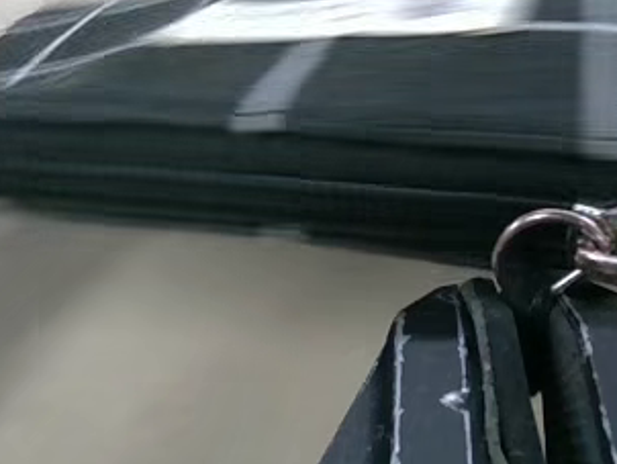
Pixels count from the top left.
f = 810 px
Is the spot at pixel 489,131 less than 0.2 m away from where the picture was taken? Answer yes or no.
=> Yes
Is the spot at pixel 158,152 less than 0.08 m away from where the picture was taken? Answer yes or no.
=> No
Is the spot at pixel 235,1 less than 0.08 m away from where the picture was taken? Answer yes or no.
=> No
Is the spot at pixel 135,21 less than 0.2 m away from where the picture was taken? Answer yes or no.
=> Yes
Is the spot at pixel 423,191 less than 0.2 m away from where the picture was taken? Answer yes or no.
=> Yes
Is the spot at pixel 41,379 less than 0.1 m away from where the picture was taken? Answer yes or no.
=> No
